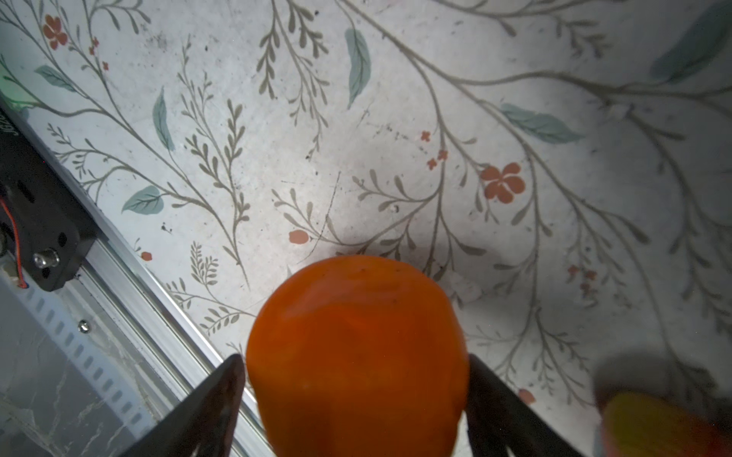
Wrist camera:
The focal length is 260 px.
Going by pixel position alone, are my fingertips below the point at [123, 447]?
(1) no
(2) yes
(1)
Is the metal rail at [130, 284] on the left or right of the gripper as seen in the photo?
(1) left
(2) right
(1)
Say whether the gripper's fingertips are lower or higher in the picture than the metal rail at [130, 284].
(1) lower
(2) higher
(1)
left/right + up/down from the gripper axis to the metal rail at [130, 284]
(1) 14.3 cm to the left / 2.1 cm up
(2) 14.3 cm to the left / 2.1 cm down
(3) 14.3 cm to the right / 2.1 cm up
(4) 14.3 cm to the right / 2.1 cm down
(2)
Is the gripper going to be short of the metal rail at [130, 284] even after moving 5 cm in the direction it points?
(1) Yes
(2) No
(1)
